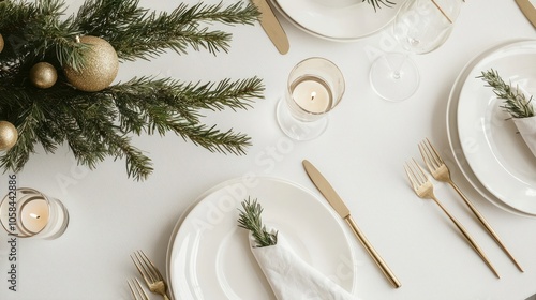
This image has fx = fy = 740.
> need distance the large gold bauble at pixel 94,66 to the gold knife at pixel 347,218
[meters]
0.421
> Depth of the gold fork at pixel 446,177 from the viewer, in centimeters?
104.0
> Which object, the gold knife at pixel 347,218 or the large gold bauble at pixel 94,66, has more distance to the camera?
gold knife
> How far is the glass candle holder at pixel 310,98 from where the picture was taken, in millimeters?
1019
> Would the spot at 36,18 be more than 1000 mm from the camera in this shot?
Nope.
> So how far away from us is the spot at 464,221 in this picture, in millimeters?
1044
